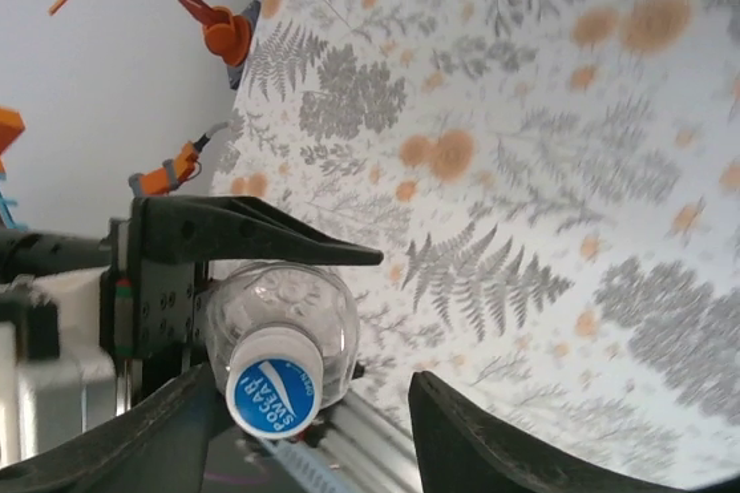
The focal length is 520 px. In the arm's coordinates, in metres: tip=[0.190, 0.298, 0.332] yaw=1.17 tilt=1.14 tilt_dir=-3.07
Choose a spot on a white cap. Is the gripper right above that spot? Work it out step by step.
White cap: pixel (275, 386)
Spot straight below the gripper: (628, 364)
Offset right in the image ≈ -0.012 m
Offset up in the image ≈ -0.003 m
Image right, in the arm's axes = (cos(yaw), sin(yaw)) = (cos(1.17), sin(1.17)) = (0.390, 0.921)
Image up, in the arm's axes = (-sin(yaw), cos(yaw)) = (-0.921, 0.390)
Move = offset right × image right + offset up × image up = -0.012 × (0.390, 0.921) + (-0.003) × (-0.921, 0.390) = (-0.002, -0.012) m
Goal = tip + move = (0.190, 0.298) + (-0.002, -0.012) = (0.188, 0.286) m
Distance to move = √((-0.002)² + (-0.012)²) = 0.012 m
Lined up (within 0.02 m)? 0.012 < 0.02, so yes
